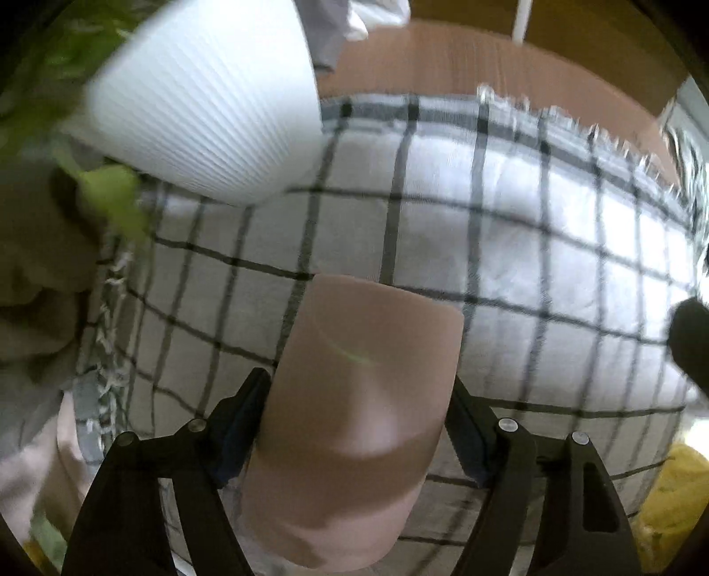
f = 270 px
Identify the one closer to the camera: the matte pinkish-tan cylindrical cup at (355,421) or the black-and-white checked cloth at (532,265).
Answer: Going with the matte pinkish-tan cylindrical cup.
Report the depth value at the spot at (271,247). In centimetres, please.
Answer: It's roughly 17.5 cm from the lens.
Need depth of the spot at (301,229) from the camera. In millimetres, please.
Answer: 171 mm from the camera.
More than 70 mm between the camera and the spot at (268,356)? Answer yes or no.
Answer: yes
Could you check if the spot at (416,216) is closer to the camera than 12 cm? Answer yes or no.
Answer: no
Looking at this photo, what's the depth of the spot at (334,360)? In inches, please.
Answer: 3.2 in.
